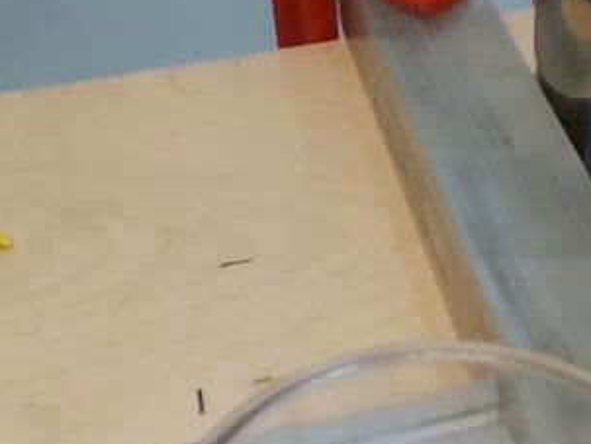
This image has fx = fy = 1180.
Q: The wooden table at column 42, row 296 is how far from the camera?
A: 44.8 cm, roughly.
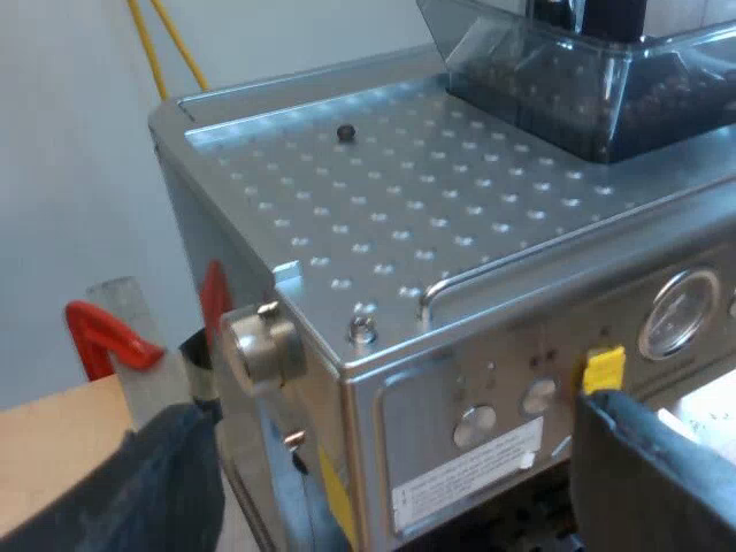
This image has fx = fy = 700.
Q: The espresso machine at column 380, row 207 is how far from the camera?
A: 29.3 cm, roughly.
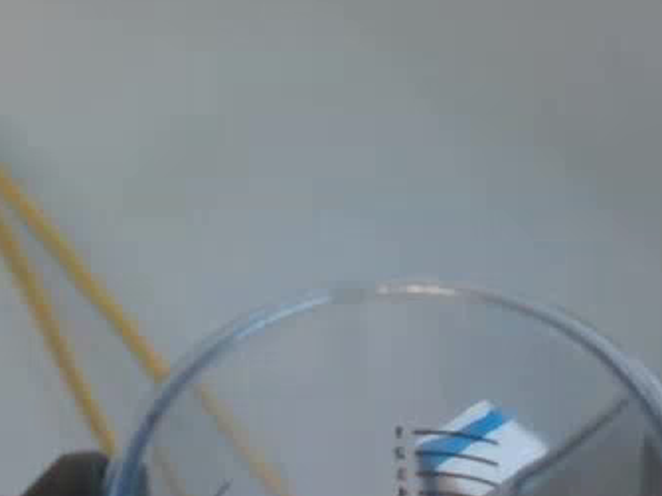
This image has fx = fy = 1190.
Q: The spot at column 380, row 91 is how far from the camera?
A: 105.2 cm, roughly.
